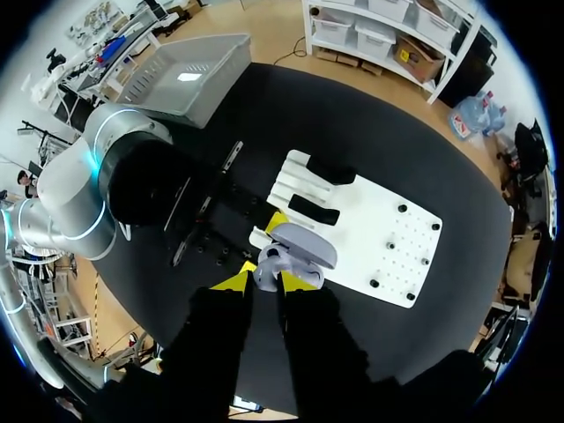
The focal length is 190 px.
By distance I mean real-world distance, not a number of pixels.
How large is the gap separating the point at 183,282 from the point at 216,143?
25.7cm

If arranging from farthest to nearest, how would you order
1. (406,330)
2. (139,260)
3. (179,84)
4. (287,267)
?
(179,84), (139,260), (406,330), (287,267)

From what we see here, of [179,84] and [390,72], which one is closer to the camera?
[179,84]

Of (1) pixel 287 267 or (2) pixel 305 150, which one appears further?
(2) pixel 305 150

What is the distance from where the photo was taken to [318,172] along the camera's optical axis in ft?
0.804

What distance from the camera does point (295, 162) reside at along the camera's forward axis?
0.905ft

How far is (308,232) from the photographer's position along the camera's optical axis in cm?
11.7

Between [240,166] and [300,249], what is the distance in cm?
21.7

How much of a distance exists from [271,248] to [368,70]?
1665 mm

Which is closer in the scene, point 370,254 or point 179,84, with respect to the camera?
point 370,254

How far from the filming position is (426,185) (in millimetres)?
238

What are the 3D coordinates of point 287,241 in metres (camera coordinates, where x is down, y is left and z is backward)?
(0.022, -0.010, -0.116)

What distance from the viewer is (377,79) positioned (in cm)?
107.3

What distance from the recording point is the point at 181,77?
0.377 m

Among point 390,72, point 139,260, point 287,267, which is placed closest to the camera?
point 287,267

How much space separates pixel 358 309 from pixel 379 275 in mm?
62

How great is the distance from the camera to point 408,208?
0.235 meters

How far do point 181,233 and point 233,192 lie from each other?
0.199 feet

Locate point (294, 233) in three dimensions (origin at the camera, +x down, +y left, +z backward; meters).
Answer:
(0.017, -0.015, -0.116)

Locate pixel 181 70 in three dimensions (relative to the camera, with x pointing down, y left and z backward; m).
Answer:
(-0.385, 0.255, -0.383)

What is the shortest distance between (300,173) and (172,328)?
383mm

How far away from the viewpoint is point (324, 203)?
260mm

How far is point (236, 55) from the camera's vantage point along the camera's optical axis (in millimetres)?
280
